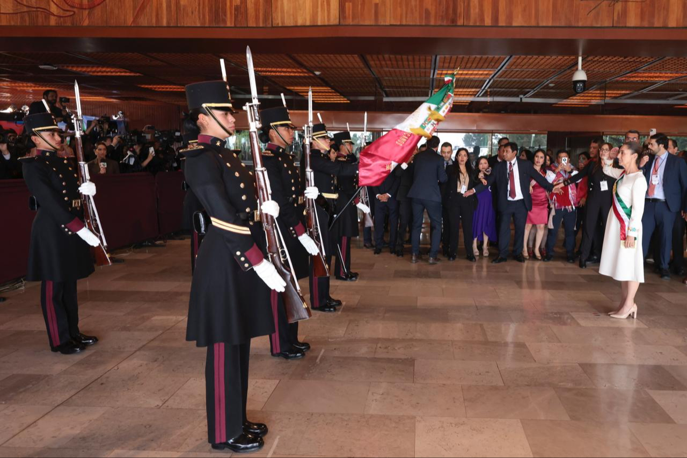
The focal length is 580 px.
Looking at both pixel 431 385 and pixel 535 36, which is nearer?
pixel 431 385

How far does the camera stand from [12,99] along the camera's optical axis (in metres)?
13.9

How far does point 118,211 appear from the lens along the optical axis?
8.59 m

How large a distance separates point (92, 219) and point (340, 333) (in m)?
2.30

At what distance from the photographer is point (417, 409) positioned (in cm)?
332

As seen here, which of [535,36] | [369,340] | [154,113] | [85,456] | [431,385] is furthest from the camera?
[154,113]

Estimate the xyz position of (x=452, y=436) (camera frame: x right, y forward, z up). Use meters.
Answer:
(0.57, 2.99, -1.07)

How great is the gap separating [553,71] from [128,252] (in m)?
7.23

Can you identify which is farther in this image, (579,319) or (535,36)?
(535,36)

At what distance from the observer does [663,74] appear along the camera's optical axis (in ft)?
30.1

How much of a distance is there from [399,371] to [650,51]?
5.40 meters

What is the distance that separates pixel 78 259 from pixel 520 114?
9.84 metres

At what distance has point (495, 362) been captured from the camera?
4.10 m

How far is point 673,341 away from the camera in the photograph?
15.1 feet

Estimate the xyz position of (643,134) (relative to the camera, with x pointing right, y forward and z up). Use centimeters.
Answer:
(615, 1187, 194)

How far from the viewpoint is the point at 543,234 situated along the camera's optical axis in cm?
909

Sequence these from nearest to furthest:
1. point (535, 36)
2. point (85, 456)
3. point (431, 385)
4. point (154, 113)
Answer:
point (85, 456) → point (431, 385) → point (535, 36) → point (154, 113)

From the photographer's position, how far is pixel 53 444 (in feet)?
9.62

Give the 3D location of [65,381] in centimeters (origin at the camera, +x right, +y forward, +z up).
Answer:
(-181, 378, -100)

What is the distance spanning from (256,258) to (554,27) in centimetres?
515

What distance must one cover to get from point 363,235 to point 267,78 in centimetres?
329

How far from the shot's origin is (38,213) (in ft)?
13.9

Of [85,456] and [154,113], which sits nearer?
[85,456]
